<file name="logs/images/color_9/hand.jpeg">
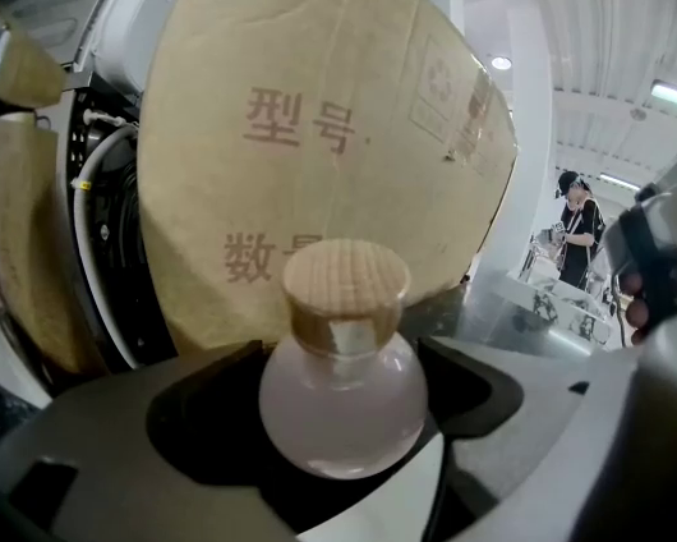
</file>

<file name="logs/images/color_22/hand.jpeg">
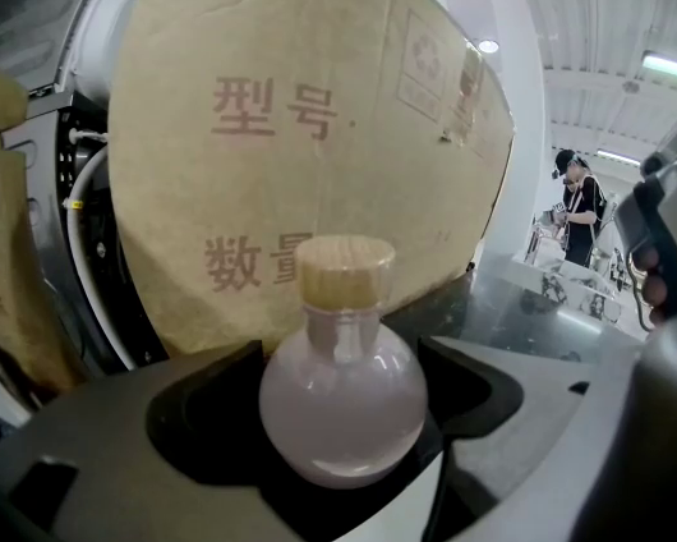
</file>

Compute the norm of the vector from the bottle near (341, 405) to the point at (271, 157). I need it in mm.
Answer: 109 millimeters.
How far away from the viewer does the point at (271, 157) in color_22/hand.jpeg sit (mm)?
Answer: 74 millimeters.
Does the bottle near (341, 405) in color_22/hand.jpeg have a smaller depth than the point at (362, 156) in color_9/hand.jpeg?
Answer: Yes.
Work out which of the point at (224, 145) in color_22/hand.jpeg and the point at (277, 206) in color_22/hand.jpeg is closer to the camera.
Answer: The point at (224, 145) in color_22/hand.jpeg.
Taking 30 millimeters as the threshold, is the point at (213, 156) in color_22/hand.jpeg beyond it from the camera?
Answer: Yes.
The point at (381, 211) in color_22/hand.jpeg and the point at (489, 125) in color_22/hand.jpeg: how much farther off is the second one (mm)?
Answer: 30 millimeters.
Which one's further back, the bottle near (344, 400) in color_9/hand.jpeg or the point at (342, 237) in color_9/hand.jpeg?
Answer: The point at (342, 237) in color_9/hand.jpeg.
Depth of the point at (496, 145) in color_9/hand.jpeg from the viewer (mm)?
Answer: 176 millimeters.
